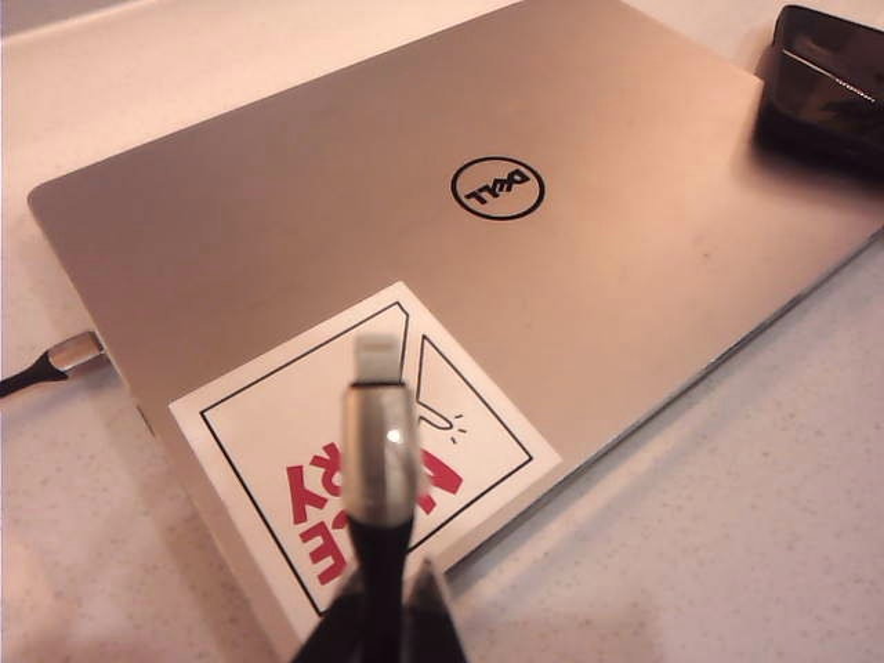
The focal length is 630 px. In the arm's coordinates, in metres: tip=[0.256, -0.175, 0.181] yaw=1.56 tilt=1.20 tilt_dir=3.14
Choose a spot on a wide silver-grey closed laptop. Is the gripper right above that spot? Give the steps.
Wide silver-grey closed laptop: at (608, 290)
Where the gripper would land: below the picture
Gap right in the picture ~ 0.065 m
Gap up in the picture ~ 0.134 m
Picture right, in the arm's axes = (cos(yaw), sin(yaw)) = (cos(1.56), sin(1.56)) = (0.011, 1.000)
Picture up, in the arm's axes = (-sin(yaw), cos(yaw)) = (-1.000, 0.011)
Move = gap right * picture right + gap up * picture up = 0.065 * (0.011, 1.000) + 0.134 * (-1.000, 0.011) = (-0.133, 0.066) m
Target = tip + move = (0.256, -0.175) + (-0.133, 0.066) = (0.123, -0.109) m
Length of the move = sqrt((-0.133)**2 + 0.066**2) = 0.148 m
Lined up (within 0.02 m)? 0.148 >= 0.02, so no
